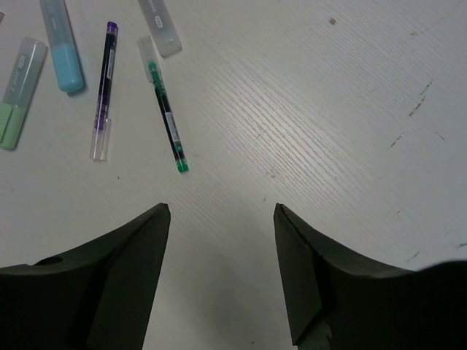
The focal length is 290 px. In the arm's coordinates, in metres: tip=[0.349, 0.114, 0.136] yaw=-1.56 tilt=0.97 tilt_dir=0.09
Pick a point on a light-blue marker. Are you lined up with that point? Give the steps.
Light-blue marker: at (63, 52)
Spot straight below the gripper: (241, 206)
Gap right in the picture ≈ -0.177 m
Gap up in the picture ≈ 0.152 m
Picture right, in the arm's axes = (cos(yaw), sin(yaw)) = (cos(-1.56), sin(-1.56)) = (0.011, -1.000)
Picture up, in the arm's axes = (-sin(yaw), cos(yaw)) = (1.000, 0.011)
Move = gap right × picture right + gap up × picture up = -0.177 × (0.011, -1.000) + 0.152 × (1.000, 0.011) = (0.150, 0.179) m
Target = tip + move = (0.349, 0.114) + (0.150, 0.179) = (0.499, 0.293) m
Length of the move = √(0.150² + 0.179²) = 0.234 m
Lined up (within 0.02 m)? 0.234 ≥ 0.02, so no
